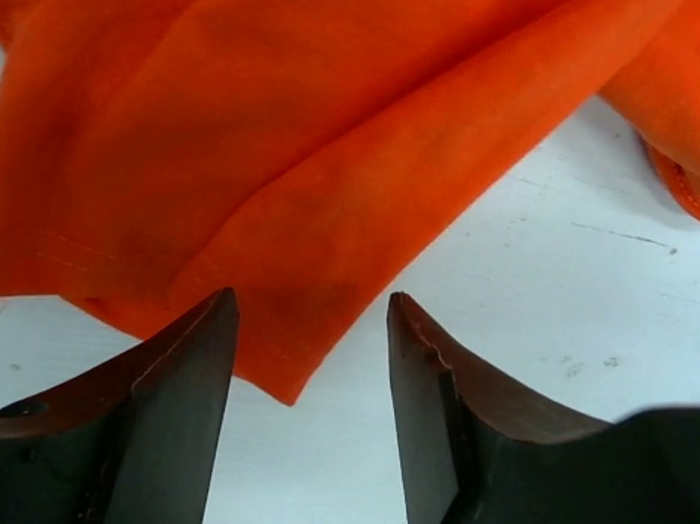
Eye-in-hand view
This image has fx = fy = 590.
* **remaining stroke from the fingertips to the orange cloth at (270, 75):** 2.7 centimetres
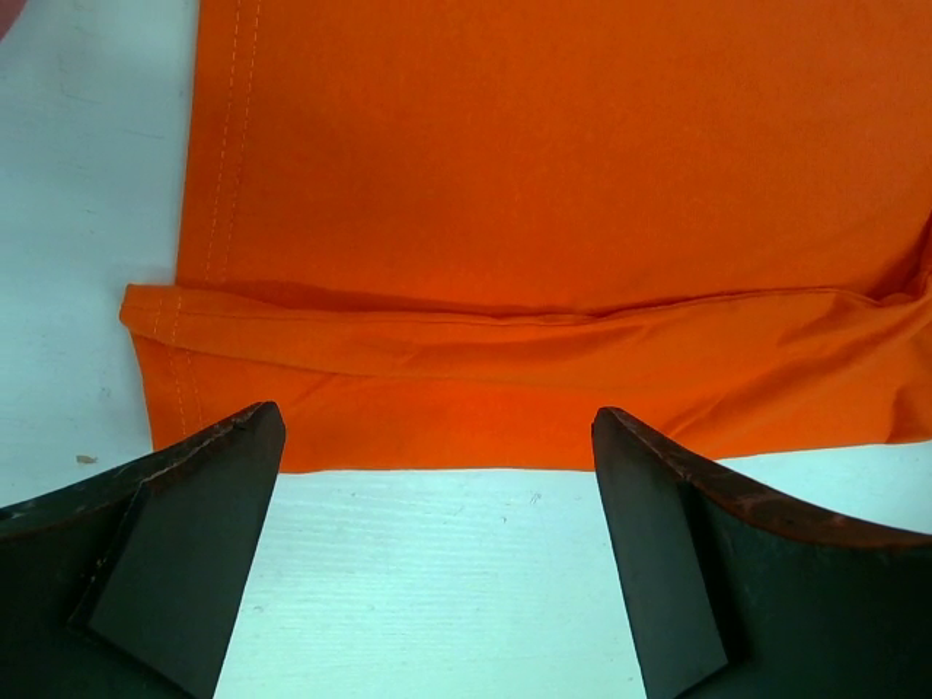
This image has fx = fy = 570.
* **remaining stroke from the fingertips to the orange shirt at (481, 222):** 10.5 centimetres
